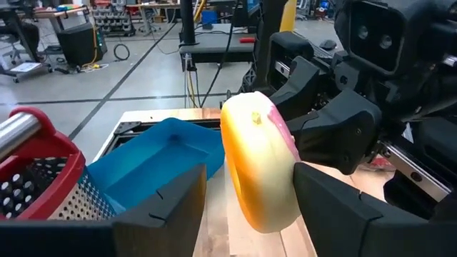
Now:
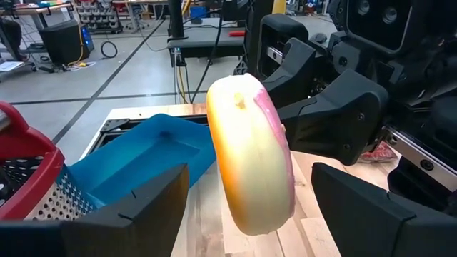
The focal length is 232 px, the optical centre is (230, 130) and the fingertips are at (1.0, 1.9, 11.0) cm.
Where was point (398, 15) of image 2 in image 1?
[392, 42]
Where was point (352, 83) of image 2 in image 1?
[350, 101]
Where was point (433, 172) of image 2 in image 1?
[422, 183]
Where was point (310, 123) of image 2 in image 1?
[312, 136]
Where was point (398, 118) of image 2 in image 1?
[392, 134]
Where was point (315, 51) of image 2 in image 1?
[318, 70]
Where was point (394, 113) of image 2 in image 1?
[388, 129]
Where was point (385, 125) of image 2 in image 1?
[380, 139]
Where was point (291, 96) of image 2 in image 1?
[296, 108]
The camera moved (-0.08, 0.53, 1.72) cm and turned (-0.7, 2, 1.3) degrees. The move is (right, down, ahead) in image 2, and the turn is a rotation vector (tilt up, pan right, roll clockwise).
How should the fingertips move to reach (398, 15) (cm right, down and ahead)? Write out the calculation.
In image 1: (392, 42)
Lens distortion: small
Without the rotation = (392, 42) rotated by (0.7, -2, -1.3) degrees = (379, 37)
Parallax in y = 37 - 15 = 22 px
Pixels from centre = 37 - 130 = -93 px
Depth = (focal length * move down - pixels from centre * move ahead) / parallax = (232 * 0.53 - (-93) * 1.72) / 22 = (122.96 - (-159.96)) / 22 = 282.92 / 22 = 12.9 cm
Right of the camera ≈ 9.5 cm
Down from the camera ≈ -6.5 cm
Offset = (right, down, depth) - fingertips = (9.5, -6.5, 12.9) - (1.0, 1.9, 11.0) = (8.5, -8.4, 1.9) cm
If I closed now, would that point be between the fingertips? no
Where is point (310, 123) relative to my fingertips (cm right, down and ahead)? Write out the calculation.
In image 1: (312, 136)
Lens distortion: small
Without the rotation = (312, 136) rotated by (0.7, -2, -1.3) degrees = (303, 131)
Parallax in y = 131 - 123 = 8 px, too small to triangulate
Depth ≈ 13.5 cm
Right of the camera = (x - centre x) * depth / focal length = (310 - 230) * 13.5 / 232 = 4.7 cm
Down from the camera = (y - centre y) * depth / focal length = (123 - 130) * 13.5 / 232 = -0.4 cm
Offset = (right, down, depth) - fingertips = (4.7, -0.4, 13.5) - (1.0, 1.9, 11.0) = (3.7, -2.3, 2.5) cm
If I closed now, would that point be between the fingertips? no
